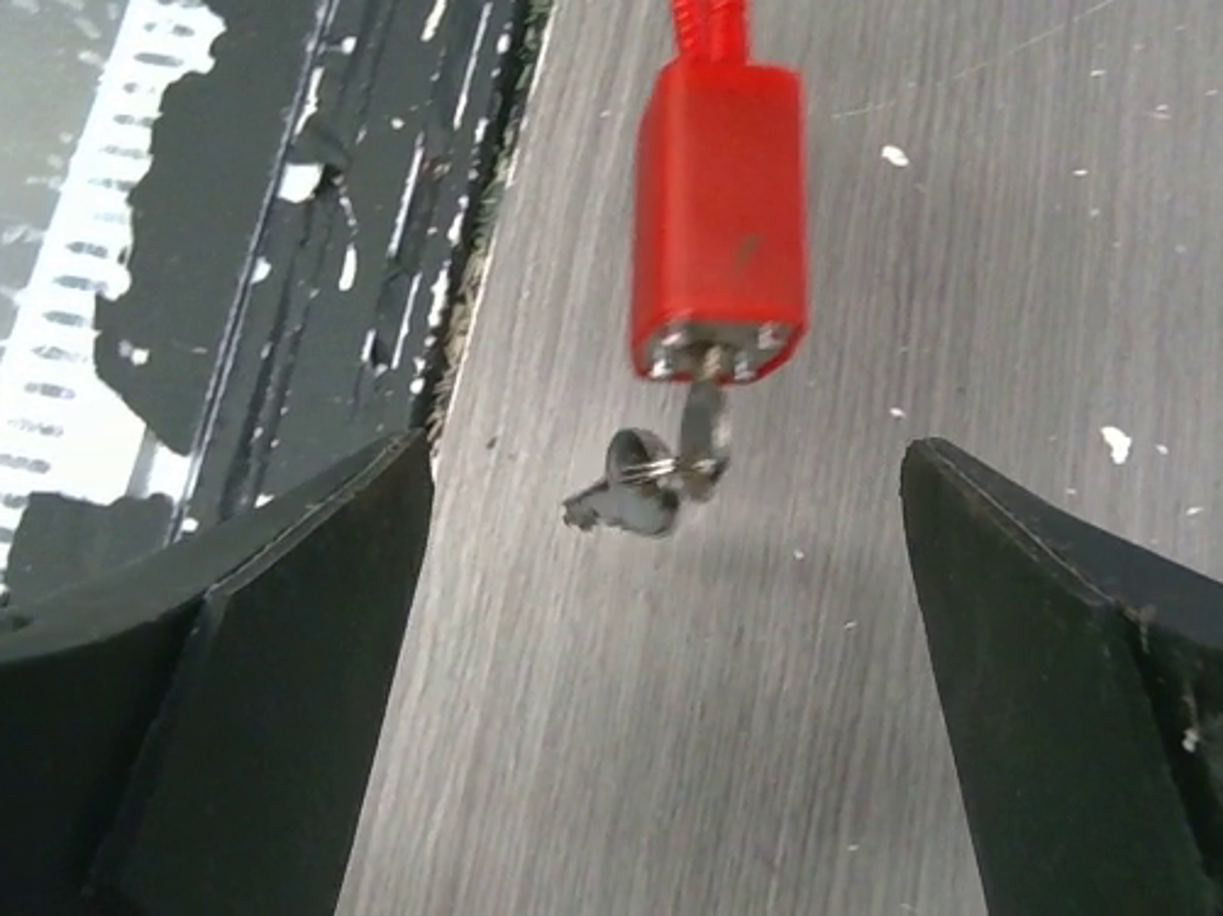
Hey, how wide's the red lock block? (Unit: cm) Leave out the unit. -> 1.9
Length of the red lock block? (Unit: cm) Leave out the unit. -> 3.1
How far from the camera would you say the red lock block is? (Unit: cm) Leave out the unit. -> 9.9
